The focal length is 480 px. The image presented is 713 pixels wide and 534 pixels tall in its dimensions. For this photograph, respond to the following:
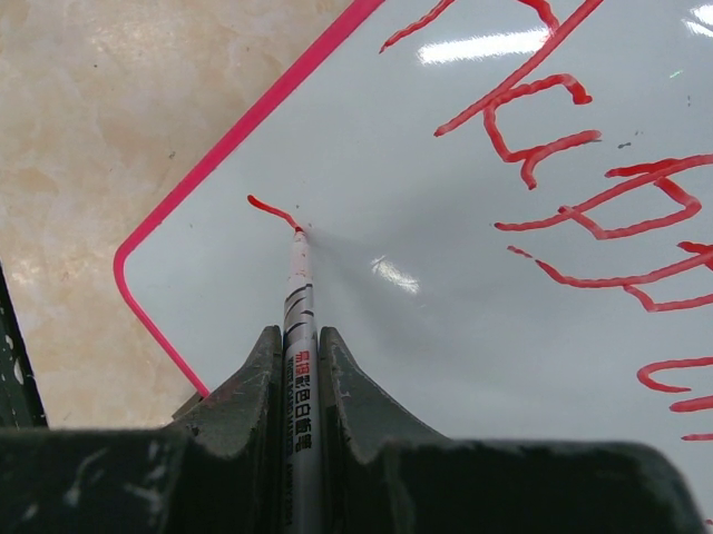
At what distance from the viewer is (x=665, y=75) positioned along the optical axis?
0.412 feet

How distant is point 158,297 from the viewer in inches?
9.23

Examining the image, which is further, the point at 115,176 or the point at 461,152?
the point at 115,176

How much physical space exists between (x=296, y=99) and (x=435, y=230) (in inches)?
2.54

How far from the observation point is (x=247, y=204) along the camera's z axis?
0.624 ft

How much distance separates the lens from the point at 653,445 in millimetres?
172

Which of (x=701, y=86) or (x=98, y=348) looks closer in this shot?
(x=701, y=86)

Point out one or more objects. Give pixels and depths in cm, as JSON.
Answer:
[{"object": "marker", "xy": [298, 278], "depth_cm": 15.9}]

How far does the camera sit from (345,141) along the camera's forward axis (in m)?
0.163

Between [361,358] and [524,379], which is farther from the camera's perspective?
[361,358]

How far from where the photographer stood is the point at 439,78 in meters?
0.144

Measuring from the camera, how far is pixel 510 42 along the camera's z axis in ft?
0.439

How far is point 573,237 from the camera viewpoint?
15.1 cm

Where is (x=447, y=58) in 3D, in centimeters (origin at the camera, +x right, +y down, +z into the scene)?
(2.6, -6.0, 14.1)

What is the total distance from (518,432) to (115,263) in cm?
20.1

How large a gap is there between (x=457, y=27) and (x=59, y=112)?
0.231 meters

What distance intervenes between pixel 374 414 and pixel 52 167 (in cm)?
26.1

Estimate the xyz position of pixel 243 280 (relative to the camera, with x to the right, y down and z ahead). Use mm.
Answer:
(-50, 6, 210)
